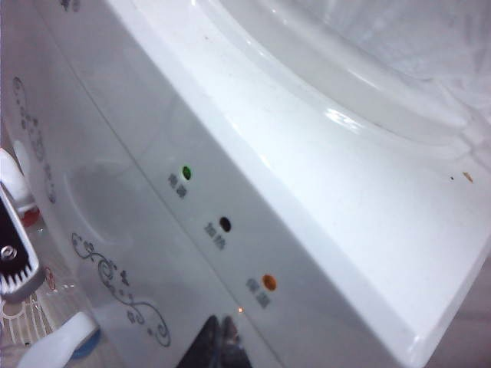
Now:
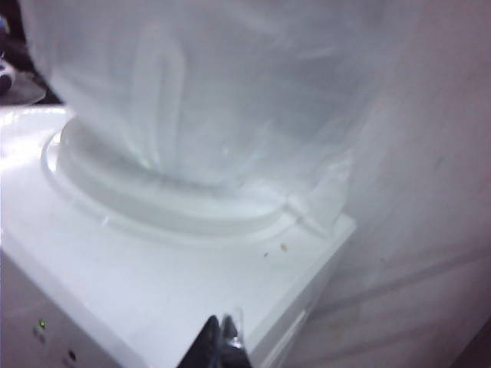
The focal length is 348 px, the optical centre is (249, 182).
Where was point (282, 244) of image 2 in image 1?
[465, 173]
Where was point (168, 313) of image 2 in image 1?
[362, 211]
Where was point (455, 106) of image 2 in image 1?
out of view
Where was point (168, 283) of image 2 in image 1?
[353, 171]
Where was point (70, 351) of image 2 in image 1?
[223, 217]
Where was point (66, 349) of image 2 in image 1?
[217, 213]
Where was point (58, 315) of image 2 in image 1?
[222, 165]
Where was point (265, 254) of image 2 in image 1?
[451, 178]
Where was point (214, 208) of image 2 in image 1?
[406, 96]
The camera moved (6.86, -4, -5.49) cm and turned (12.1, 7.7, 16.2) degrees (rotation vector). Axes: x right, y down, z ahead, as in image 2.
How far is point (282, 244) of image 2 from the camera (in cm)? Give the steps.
In image 1: (465, 173)
Lens distortion: small
With the camera's turn undone = (465, 173) rotated by (-12.1, -7.7, -16.2) degrees = (405, 194)
Disparity in x = 405 - 282 = 123 px
Pixels from centre = 405 - 249 = 156 px
Depth = (focal length · move right - pixels from centre · move ahead) / disparity = (348 · 6.86 - 156 · (-5.49)) / 123 = (2387.28 - (-856.44)) / 123 = 3243.72 / 123 = 26.4 cm
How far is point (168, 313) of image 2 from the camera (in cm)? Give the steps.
In image 1: (362, 211)
Lens distortion: small
With the camera's turn undone = (362, 211) rotated by (-12.1, -7.7, -16.2) degrees = (329, 257)
Disparity in x = 329 - 168 = 161 px
Pixels from centre = 329 - 249 = 80 px
Depth = (focal length · move right - pixels from centre · move ahead) / disparity = (348 · 6.86 - 80 · (-5.49)) / 161 = (2387.28 - (-439.2)) / 161 = 2826.48 / 161 = 17.6 cm
